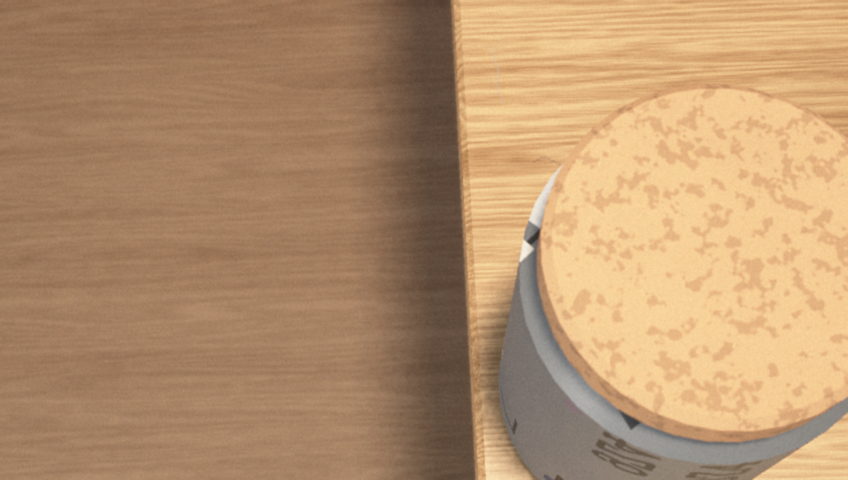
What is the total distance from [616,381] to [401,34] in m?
0.925

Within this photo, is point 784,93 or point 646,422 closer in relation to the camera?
point 646,422

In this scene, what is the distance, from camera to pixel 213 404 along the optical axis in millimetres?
1013

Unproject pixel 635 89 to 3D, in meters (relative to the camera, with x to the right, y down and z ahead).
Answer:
(0.065, -0.047, 0.383)

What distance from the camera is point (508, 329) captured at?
297 millimetres

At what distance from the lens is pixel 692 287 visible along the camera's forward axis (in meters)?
0.232

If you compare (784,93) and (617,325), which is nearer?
(617,325)

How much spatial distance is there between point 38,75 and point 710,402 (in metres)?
0.993

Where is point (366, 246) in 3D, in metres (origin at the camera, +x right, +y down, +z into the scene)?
(-0.049, 0.006, 1.058)

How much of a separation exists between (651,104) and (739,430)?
66 millimetres

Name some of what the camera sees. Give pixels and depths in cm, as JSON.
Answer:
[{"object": "jar", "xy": [683, 293], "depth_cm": 23.2}]

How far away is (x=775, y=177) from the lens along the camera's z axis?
9.43 inches

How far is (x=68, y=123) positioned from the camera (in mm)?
1100

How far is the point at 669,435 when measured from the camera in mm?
240

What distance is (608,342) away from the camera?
0.751 feet

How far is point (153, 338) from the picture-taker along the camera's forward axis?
1.033 metres

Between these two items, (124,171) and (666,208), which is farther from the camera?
(124,171)

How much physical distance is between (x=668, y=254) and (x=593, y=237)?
0.047ft
